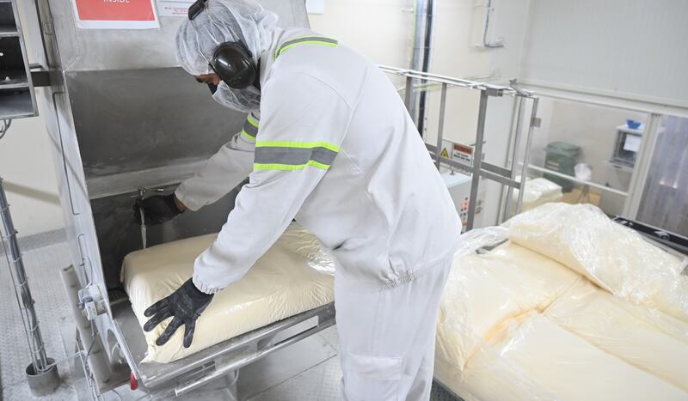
<question>When you look at this photo, can you tell me which of the two, the spot at (x=343, y=197) or the spot at (x=276, y=322), is positioned farther away from the camera that took it?</question>
<answer>the spot at (x=276, y=322)</answer>
<question>Estimate the real-world distance between the spot at (x=343, y=197) and the black glove at (x=179, y=312). Measure in m.</question>
<answer>~0.6 meters</answer>
<question>how far away is the white face mask at (x=238, y=98) from the spot at (x=451, y=309)
Measure in m.</question>
<answer>~1.2 meters</answer>
